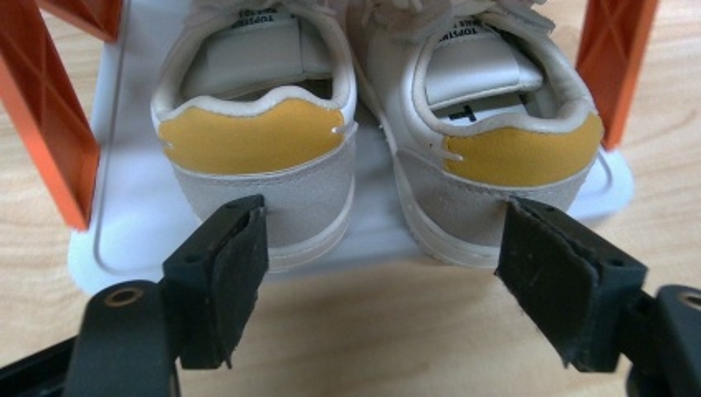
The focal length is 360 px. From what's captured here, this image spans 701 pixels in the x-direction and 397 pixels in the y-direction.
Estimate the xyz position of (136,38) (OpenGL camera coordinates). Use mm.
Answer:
(-117, 88, -195)

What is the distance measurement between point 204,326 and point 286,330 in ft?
0.250

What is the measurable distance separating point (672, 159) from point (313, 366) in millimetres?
205

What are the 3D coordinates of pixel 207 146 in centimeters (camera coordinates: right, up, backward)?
(-4.2, 1.5, -10.5)

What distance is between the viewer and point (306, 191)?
107 millimetres

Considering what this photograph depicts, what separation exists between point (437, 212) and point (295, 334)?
0.237 ft

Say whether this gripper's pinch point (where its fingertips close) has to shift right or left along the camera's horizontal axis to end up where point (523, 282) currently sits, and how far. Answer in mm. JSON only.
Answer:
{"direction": "right", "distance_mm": 33}

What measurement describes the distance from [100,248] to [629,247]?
227mm

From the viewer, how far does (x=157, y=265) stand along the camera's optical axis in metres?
0.141

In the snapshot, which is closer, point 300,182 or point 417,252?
point 300,182

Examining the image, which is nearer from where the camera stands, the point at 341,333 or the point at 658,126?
the point at 341,333

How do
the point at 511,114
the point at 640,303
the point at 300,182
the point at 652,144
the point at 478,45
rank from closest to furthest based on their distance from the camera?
the point at 640,303, the point at 511,114, the point at 300,182, the point at 478,45, the point at 652,144

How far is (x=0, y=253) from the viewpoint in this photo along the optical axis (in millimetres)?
149

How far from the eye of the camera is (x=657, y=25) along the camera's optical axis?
234 mm

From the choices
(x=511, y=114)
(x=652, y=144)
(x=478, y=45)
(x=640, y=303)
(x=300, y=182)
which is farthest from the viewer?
(x=652, y=144)

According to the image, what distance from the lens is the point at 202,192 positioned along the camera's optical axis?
96mm

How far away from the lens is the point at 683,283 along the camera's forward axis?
0.505 feet

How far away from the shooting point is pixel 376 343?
0.456 ft

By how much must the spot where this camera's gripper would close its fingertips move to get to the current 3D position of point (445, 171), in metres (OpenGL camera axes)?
(0.022, 0.017, -0.006)

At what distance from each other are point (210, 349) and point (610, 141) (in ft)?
0.611

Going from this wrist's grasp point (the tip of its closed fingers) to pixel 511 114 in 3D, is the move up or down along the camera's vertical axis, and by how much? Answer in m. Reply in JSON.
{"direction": "up", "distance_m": 0.028}

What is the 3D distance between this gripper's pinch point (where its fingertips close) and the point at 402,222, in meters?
0.042

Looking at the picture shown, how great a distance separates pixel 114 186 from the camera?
156 millimetres

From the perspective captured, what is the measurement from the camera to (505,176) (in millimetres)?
94

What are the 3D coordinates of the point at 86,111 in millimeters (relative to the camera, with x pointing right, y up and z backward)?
(-136, 45, -184)

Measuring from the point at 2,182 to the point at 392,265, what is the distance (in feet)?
0.594
